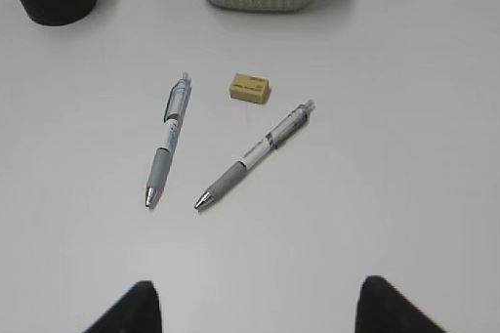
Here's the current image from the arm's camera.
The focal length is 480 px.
Before I pick it up, is the eraser at column 246, row 88 wider than 0.38 inches? Write 1 for yes and 0 for no. 1
I'm curious how long the eraser at column 246, row 88 is. In inches, please. Reply in plain English. close to 1.4 inches
Along the viewing direction, how far away is the eraser at column 246, row 88? In inches, please. Reply in plain English. About 17.1 inches from the camera.
